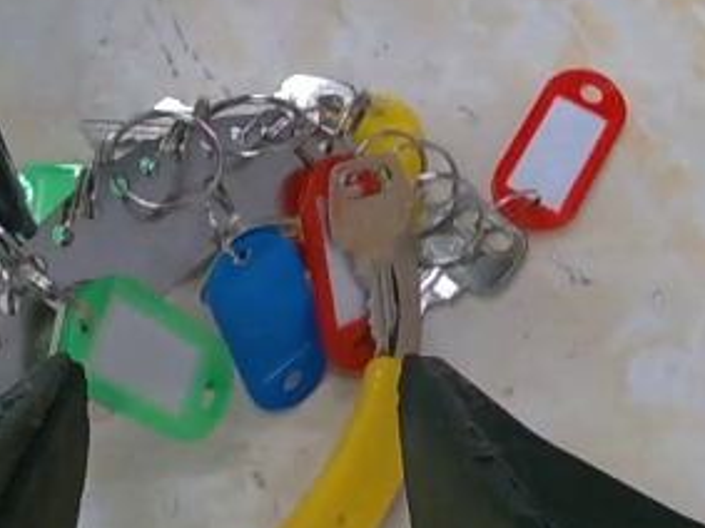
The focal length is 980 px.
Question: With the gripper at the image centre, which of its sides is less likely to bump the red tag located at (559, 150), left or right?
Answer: left

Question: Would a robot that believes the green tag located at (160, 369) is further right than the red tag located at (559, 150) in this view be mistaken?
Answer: yes

